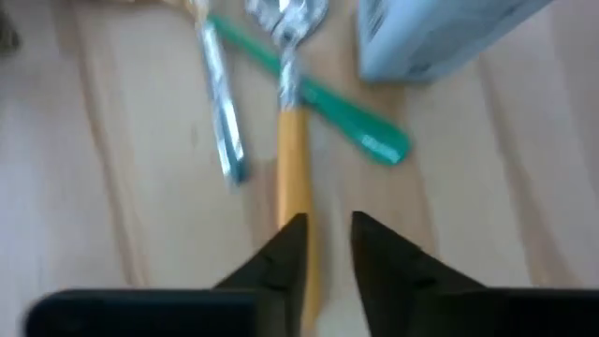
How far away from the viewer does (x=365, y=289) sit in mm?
88

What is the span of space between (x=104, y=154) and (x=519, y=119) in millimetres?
201

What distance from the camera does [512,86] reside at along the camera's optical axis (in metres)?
0.154

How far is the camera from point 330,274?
5.50 inches

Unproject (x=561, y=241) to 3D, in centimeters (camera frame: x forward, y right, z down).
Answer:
(15.2, 13.1, 3.5)

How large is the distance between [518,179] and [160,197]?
0.174 metres

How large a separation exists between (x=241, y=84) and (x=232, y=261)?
0.081 metres

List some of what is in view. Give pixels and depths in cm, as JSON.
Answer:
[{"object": "green-handled utensil", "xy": [360, 136], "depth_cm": 14.1}, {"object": "orange-handled utensil", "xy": [292, 160], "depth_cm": 13.5}]

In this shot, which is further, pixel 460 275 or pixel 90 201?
pixel 90 201

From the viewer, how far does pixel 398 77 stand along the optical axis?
140mm

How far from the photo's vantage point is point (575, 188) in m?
0.155

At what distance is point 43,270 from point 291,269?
12.6cm

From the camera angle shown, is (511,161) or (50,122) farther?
(511,161)

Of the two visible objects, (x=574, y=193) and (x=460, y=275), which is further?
(x=574, y=193)

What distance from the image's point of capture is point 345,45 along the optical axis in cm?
14.7

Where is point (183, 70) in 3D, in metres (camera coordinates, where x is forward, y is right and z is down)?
(0.139, -0.054, -0.046)

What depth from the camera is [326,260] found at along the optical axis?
140 millimetres

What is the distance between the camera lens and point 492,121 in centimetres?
15.2
